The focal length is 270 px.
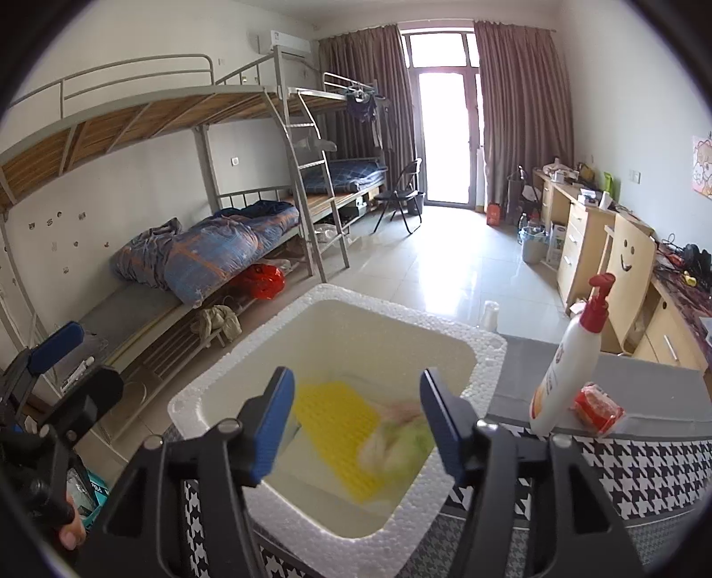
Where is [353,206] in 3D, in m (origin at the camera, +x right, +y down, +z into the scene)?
(-0.036, -1.084, 2.913)

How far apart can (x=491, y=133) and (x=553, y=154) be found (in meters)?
0.836

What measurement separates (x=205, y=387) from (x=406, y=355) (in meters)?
0.151

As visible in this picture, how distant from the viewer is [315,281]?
81.56 inches

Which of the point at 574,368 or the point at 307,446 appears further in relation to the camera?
the point at 307,446

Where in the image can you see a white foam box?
(249,391)

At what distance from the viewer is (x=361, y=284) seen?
2.015 meters

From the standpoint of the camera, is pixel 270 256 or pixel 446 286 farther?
pixel 270 256

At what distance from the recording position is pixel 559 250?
6.020 ft

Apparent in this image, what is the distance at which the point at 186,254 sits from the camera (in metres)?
1.060

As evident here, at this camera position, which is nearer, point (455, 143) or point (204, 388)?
point (204, 388)

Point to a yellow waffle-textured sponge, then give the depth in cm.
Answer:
(342, 427), 21.0 cm

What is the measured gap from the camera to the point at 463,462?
0.065 metres

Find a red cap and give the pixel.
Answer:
(594, 316)

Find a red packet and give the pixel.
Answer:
[598,406]

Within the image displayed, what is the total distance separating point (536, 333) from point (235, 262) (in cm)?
174.1

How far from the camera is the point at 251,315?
1.772 meters

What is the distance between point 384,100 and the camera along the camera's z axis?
8.747ft

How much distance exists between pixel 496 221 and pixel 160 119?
332.4 cm

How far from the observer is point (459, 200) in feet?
10.942

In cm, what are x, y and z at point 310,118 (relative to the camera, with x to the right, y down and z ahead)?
(-33.0, -132.4, 161.5)
